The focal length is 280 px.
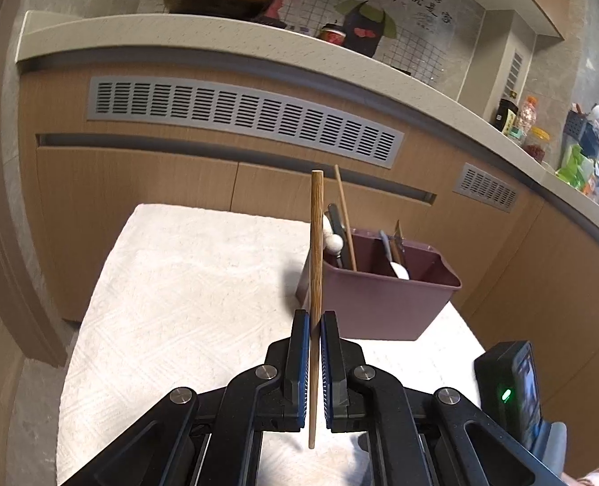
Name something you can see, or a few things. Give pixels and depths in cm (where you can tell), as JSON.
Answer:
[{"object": "stone counter", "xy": [221, 41], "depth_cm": 31.7}, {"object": "purple utensil holder", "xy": [383, 300], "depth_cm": 28.9}, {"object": "green light", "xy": [506, 395], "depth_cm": 10.4}, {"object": "white cloth", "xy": [186, 282], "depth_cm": 32.5}, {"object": "wooden chopstick", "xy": [314, 255]}]

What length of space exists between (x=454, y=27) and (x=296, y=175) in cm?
109.8

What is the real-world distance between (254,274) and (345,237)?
0.138 metres

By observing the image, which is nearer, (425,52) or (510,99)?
(510,99)

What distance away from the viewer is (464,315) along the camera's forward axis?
2.908 ft

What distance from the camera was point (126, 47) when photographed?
295mm

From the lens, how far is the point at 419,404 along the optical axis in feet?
0.209

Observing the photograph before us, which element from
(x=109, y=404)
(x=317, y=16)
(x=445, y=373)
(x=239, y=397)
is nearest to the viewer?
(x=239, y=397)

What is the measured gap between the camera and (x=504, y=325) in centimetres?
71.1

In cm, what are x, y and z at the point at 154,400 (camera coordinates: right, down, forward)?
(-13.2, 14.0, 19.3)

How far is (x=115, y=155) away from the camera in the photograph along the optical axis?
1.303ft

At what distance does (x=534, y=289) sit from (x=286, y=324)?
80.7cm

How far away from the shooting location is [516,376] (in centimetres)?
10.3

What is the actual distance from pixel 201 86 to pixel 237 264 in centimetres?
29.0

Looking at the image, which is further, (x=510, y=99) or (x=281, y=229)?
(x=510, y=99)

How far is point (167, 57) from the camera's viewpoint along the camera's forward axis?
0.329 meters

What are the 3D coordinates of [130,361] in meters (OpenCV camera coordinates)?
(-0.167, 0.115, 0.214)

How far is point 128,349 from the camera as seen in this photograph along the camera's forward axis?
22.4cm
